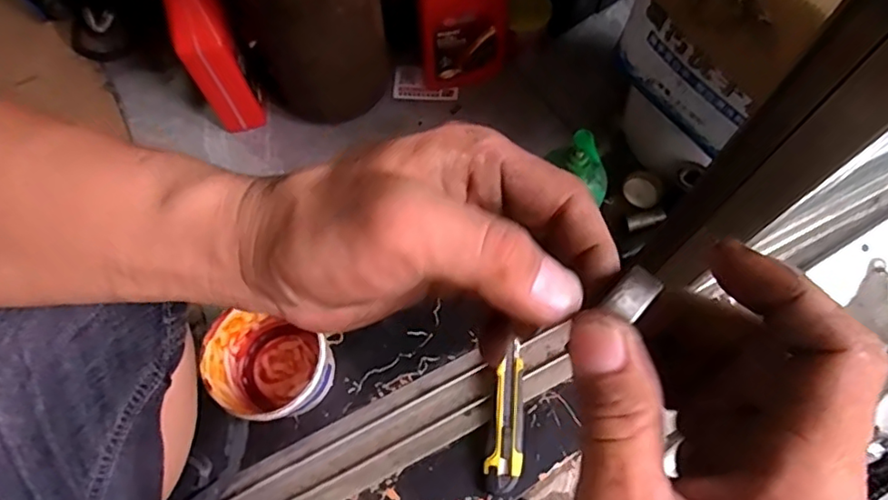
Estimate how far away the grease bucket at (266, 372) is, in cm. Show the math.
Edge pixels: (199, 365), (335, 365)
Physical size ≈ 14.5 cm
Apparent size = 335 - 199 = 136 px
Focal length ≈ 580 px
Distance from the camera = focal length * physical size / apparent size = 580 * 14.5 / 136 = 61.8 cm
